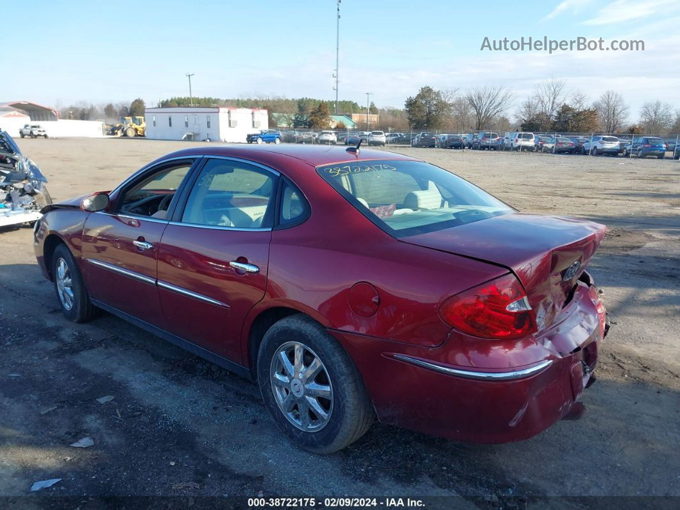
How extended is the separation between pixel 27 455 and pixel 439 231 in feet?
8.69

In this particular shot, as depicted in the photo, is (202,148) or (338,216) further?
(202,148)

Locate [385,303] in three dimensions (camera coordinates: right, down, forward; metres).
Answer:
(0.22, 0.23, 2.48)

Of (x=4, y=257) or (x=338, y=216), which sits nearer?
(x=338, y=216)

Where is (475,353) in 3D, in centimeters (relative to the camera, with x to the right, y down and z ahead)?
(60, 44, 230)

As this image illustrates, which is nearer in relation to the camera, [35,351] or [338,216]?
[338,216]

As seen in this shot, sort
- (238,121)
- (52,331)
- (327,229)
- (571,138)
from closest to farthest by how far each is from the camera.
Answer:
(327,229)
(52,331)
(571,138)
(238,121)

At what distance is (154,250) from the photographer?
3.73 metres

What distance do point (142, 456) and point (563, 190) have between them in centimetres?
1494

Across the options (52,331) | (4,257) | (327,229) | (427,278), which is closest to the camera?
(427,278)

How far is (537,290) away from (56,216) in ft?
14.5

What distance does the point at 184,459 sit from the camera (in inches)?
114

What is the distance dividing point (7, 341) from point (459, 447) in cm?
390

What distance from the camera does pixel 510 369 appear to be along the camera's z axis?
7.48 ft

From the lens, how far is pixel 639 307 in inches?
204

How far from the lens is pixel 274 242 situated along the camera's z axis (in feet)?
9.79

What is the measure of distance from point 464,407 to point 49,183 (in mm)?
16529

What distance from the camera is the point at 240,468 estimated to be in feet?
9.25

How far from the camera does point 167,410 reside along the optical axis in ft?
11.2

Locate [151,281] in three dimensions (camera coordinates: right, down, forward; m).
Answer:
(-1.38, 0.19, 3.79)

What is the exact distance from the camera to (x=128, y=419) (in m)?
3.32

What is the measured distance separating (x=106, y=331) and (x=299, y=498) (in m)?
2.96

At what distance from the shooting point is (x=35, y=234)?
17.5 feet
